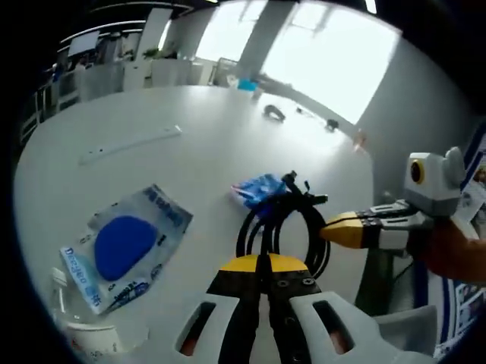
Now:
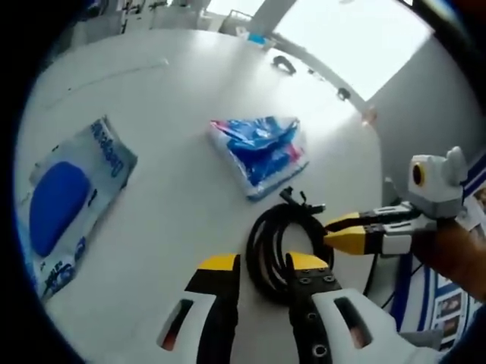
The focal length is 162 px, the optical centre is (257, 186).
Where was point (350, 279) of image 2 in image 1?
[343, 281]
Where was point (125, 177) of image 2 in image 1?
[184, 227]
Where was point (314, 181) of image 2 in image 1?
hidden
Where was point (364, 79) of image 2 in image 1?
[349, 103]
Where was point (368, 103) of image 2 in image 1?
[357, 126]
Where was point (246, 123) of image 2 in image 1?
[252, 183]
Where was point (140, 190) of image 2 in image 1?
[193, 235]
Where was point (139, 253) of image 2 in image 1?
[199, 272]
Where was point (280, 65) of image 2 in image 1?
[271, 114]
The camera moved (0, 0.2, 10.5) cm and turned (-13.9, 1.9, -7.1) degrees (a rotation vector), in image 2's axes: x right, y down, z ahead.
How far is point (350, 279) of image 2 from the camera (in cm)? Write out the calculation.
Same point in image 1: (343, 281)
Lens distortion: too large to triangulate
Depth ≈ 18.1 cm
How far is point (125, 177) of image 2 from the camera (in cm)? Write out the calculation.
Same point in image 1: (184, 227)
Lens distortion: too large to triangulate
Depth ≈ 10.5 cm
